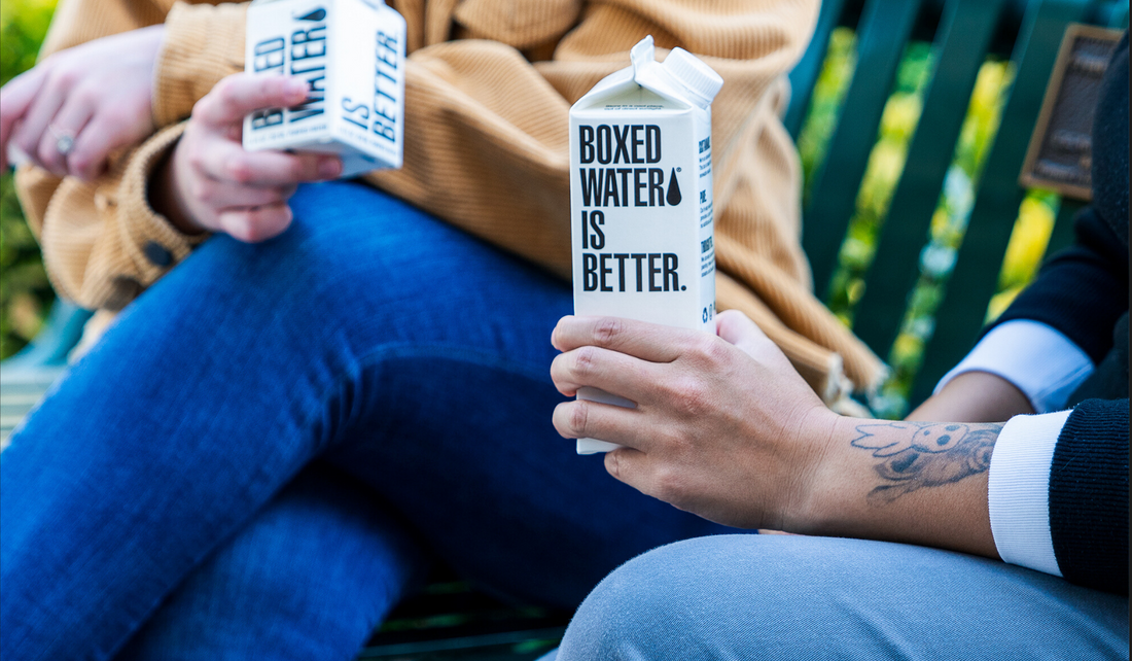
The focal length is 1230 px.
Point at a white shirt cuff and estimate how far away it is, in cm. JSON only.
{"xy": [1025, 490], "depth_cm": 59.1}
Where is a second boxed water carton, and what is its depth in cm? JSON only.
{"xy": [644, 196], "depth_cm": 61.3}
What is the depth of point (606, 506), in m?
0.829
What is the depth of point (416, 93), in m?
0.813
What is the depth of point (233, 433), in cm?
74.4
